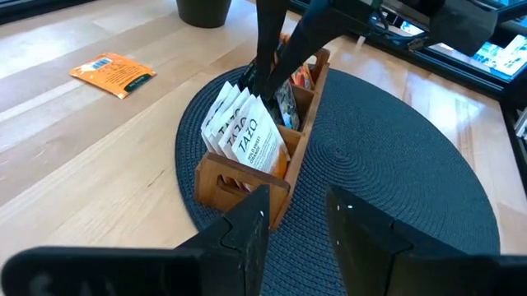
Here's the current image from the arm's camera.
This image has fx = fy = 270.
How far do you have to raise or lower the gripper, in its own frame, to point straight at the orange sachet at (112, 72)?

3.5 centimeters up.

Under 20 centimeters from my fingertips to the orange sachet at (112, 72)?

No.

